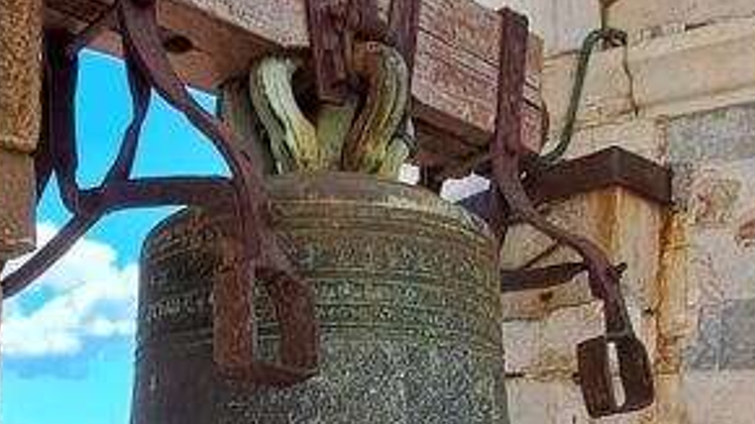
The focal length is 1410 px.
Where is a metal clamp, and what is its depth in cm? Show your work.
Position in the image: (620, 344)
Endpoints: (501, 16), (631, 412)
Apparent span = sqrt((631 - 501)^2 + (412 - 16)^2) = 417 px
Physical span: about 75.0 cm
Depth = focal length * physical span / apparent span = 1410 * 75.0 / 417 = 253.6 cm
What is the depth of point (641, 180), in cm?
315.8
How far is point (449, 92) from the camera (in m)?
2.632
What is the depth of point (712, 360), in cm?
314.6
